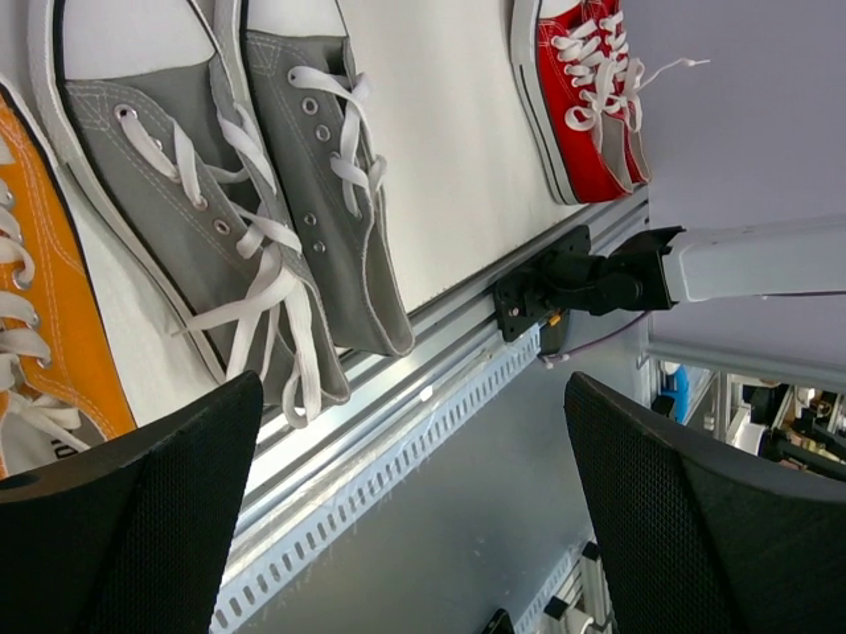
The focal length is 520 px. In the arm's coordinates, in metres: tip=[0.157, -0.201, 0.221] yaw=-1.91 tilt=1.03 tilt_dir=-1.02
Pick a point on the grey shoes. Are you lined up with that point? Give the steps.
Grey shoes: at (251, 198)
Going straight down, the gripper lands at: (147, 313)
Offset right in the image ≈ 0.034 m
Offset up in the image ≈ 0.062 m
Image right, in the arm's axes = (cos(yaw), sin(yaw)) = (cos(-1.91), sin(-1.91)) = (-0.333, -0.943)
Image up, in the arm's axes = (-sin(yaw), cos(yaw)) = (0.943, -0.333)
Move = offset right × image right + offset up × image up = 0.034 × (-0.333, -0.943) + 0.062 × (0.943, -0.333) = (0.047, -0.053) m
New position = tip + move = (0.157, -0.201) + (0.047, -0.053) = (0.204, -0.254) m
Distance to move = √(0.047² + (-0.053)²) = 0.071 m
Lined up (within 0.02 m)? 0.071 ≥ 0.02, so no
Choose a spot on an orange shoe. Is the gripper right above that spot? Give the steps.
Orange shoe: at (53, 304)
Going straight down, the gripper lands at: (147, 313)
Offset right in the image ≈ -0.053 m
Offset up in the image ≈ 0.014 m
Image right, in the arm's axes = (cos(yaw), sin(yaw)) = (cos(-1.91), sin(-1.91)) = (-0.333, -0.943)
Image up, in the arm's axes = (-sin(yaw), cos(yaw)) = (0.943, -0.333)
Move = offset right × image right + offset up × image up = -0.053 × (-0.333, -0.943) + 0.014 × (0.943, -0.333) = (0.031, 0.045) m
New position = tip + move = (0.157, -0.201) + (0.031, 0.045) = (0.188, -0.156) m
Distance to move = √(0.031² + 0.045²) = 0.055 m
Lined up (within 0.02 m)? 0.055 ≥ 0.02, so no
